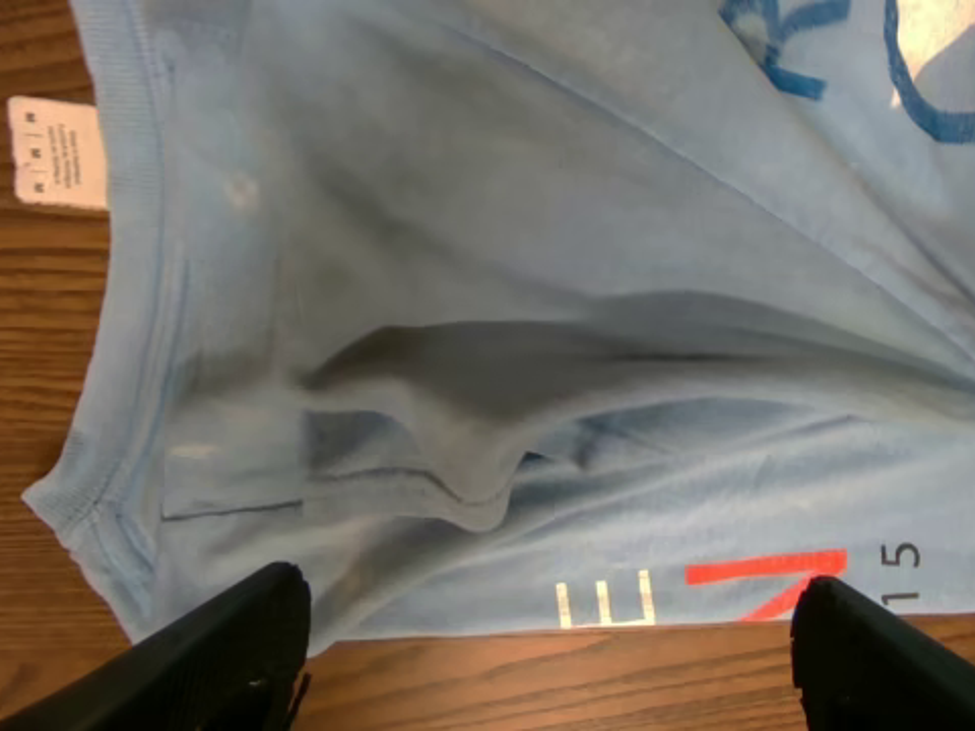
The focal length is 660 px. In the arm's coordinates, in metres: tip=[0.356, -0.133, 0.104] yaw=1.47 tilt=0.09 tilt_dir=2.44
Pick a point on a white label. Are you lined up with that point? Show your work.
White label: at (59, 159)
Where the gripper would land: (535, 359)
Error right in the image ≈ -0.124 m
Error up in the image ≈ 0.053 m
Image right, in the arm's axes = (cos(yaw), sin(yaw)) = (cos(1.47), sin(1.47)) = (0.101, 0.995)
Image up, in the arm's axes = (-sin(yaw), cos(yaw)) = (-0.995, 0.101)
Move = error right × image right + error up × image up = -0.124 × (0.101, 0.995) + 0.053 × (-0.995, 0.101) = (-0.065, -0.118) m
New position = tip + move = (0.356, -0.133) + (-0.065, -0.118) = (0.291, -0.251) m
Distance to move = √((-0.065)² + (-0.118)²) = 0.135 m
Lined up (within 0.02 m)? 0.135 ≥ 0.02, so no
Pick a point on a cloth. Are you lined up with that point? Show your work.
Cloth: at (651, 307)
Where the gripper would land: (535, 359)
Error right in the image ≈ 0.032 m
Error up in the image ≈ 0.015 m
Image right, in the arm's axes = (cos(yaw), sin(yaw)) = (cos(1.47), sin(1.47)) = (0.101, 0.995)
Image up, in the arm's axes = (-sin(yaw), cos(yaw)) = (-0.995, 0.101)
Move = error right × image right + error up × image up = 0.032 × (0.101, 0.995) + 0.015 × (-0.995, 0.101) = (-0.012, 0.033) m
New position = tip + move = (0.356, -0.133) + (-0.012, 0.033) = (0.344, -0.100) m
Distance to move = √((-0.012)² + 0.033²) = 0.035 m
Lined up (within 0.02 m)? 0.035 ≥ 0.02, so no
